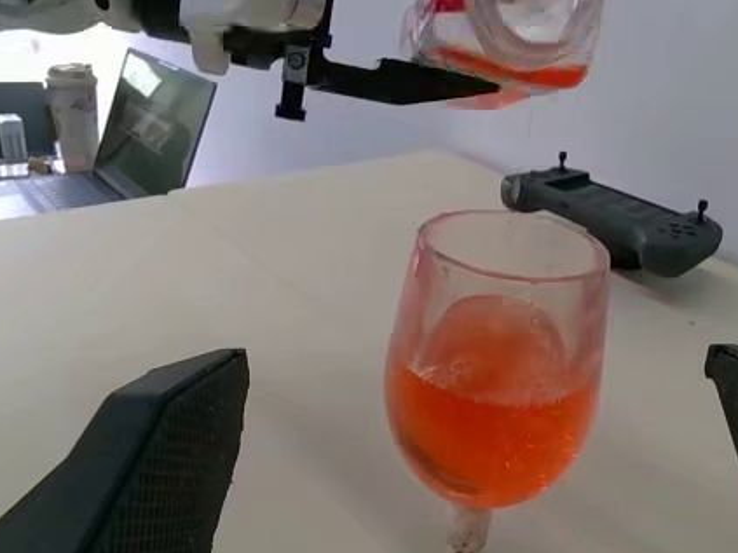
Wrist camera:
[INFO] extra camera distance the laptop @ (157, 105) compared to the dark handheld controller @ (611, 218): 49.4 cm
[INFO] the surface at (149, 156) vs the bottle @ (508, 9) closest: the bottle @ (508, 9)
[INFO] the surface at (44, 178) or the surface at (426, 6) in front: the surface at (426, 6)
[INFO] range to the surface at (220, 309): 52.0 cm
[INFO] direct distance the dark handheld controller @ (611, 218)–the laptop @ (157, 105): 76.5 cm
[INFO] more distant of the surface at (444, 459) / the surface at (191, 208): the surface at (191, 208)
[INFO] the surface at (276, 325) depth (from camera): 50.4 cm
